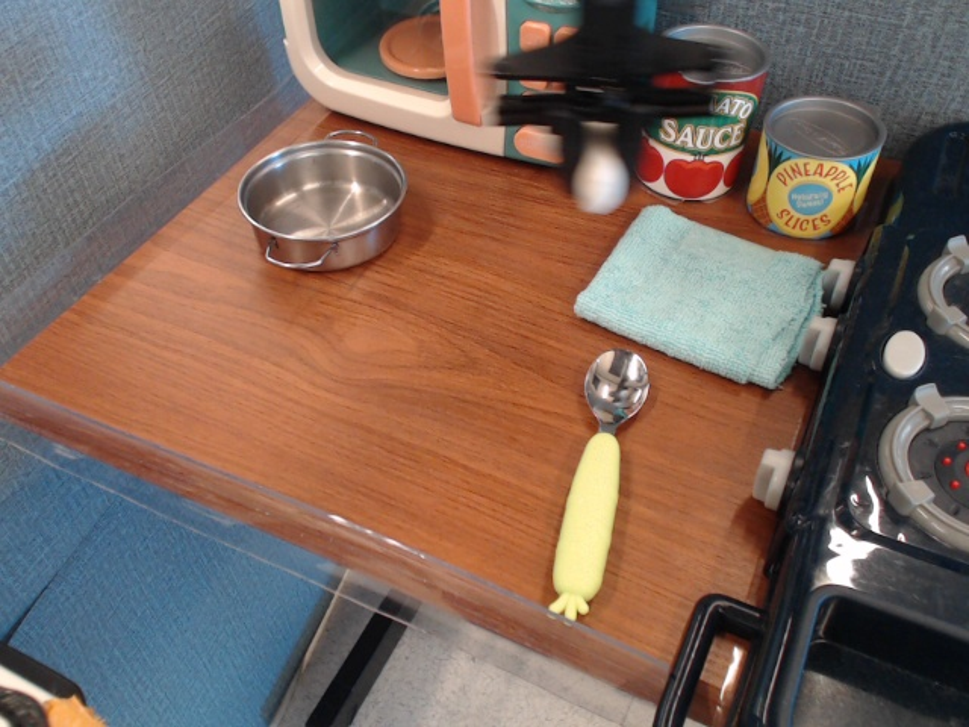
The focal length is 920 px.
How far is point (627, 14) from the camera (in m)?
0.37
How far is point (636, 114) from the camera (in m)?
0.40
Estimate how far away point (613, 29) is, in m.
0.38
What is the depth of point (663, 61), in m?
0.40
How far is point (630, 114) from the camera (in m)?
0.41
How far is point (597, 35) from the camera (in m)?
0.38
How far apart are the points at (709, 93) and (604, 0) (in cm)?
7.0
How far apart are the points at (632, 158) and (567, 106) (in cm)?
4.0
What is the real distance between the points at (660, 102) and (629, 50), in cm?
3.0
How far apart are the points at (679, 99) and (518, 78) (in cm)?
7.2
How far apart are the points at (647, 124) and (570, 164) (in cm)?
4.0
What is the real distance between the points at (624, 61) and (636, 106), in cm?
2.6
